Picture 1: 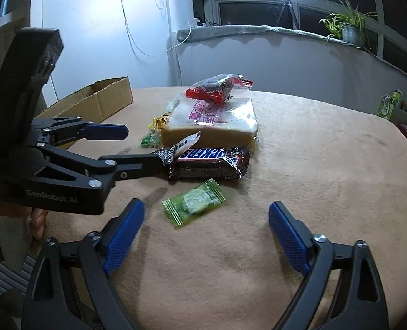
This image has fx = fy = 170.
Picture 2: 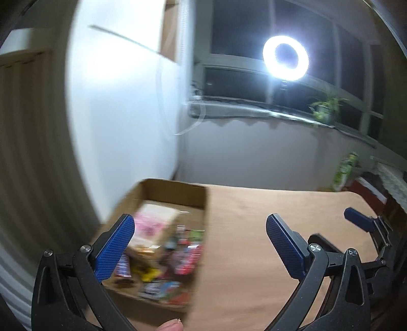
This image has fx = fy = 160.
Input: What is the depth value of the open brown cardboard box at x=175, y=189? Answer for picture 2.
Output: Approximately 35.4 centimeters
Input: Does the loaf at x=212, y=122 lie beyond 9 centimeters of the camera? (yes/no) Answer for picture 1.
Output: Yes
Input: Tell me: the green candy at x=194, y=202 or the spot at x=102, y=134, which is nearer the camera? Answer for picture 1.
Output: The green candy at x=194, y=202
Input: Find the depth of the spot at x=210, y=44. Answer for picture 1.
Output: Approximately 63.6 centimeters
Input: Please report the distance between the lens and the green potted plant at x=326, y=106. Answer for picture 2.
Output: Approximately 61.8 centimeters
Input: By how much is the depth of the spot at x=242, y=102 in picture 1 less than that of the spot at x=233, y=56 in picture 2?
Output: 97.1 centimeters
